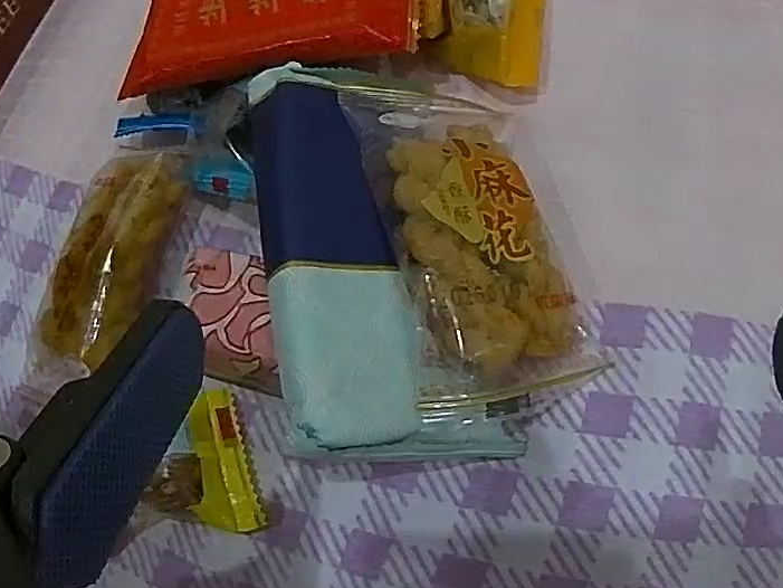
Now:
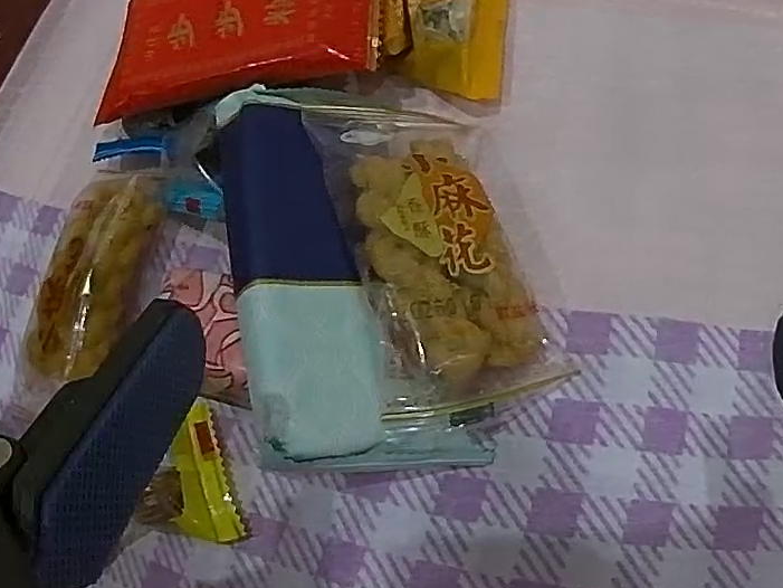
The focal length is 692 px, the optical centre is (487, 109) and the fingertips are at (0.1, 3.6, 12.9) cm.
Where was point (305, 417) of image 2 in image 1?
[337, 404]
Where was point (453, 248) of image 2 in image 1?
[493, 235]
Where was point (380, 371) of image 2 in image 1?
[415, 359]
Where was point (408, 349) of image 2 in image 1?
[445, 336]
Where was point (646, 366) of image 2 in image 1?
[680, 360]
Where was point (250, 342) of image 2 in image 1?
[281, 326]
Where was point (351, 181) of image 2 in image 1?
[389, 164]
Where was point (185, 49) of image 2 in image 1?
[217, 25]
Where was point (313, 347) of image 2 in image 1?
[346, 332]
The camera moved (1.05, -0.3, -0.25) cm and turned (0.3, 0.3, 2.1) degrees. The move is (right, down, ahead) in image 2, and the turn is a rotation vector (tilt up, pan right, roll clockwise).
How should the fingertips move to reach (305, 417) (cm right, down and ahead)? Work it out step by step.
Same point in image 1: (337, 404)
Lens distortion: too large to triangulate
Depth by eye: about 14.8 cm
Right of the camera: about -4.3 cm
Down from the camera: about 7.3 cm
From the fingertips = (right, down, depth) - fingertips = (-4.3, 7.3, 14.8) - (0.1, 3.6, 12.9) = (-4.4, 3.7, 1.9) cm
Would the fingertips close on that exact spot? no
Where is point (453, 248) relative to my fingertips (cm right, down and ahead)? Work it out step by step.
Same point in image 1: (493, 235)
Lens distortion: small
Without the rotation = (493, 235) rotated by (-0.3, -0.3, -2.1) degrees = (494, 239)
Shift in x = 494 - 453 = 41 px
Pixels from centre = 494 - 487 = 7 px
Depth = (focal length * move right - pixels from centre * move ahead) / shift = (692 * 1.05 - 7 * (-0.25)) / 41 = (726.6 - (-1.75)) / 41 = 728.35 / 41 = 17.8 cm
Right of the camera = (x - centre x) * depth / focal length = (453 - 487) * 17.8 / 692 = -0.9 cm
Down from the camera = (y - centre y) * depth / focal length = (248 - 109) * 17.8 / 692 = 3.6 cm
From the fingertips = (right, down, depth) - fingertips = (-0.9, 3.6, 17.8) - (0.1, 3.6, 12.9) = (-1.0, 0.0, 4.9) cm
Would the fingertips close on that exact spot? no
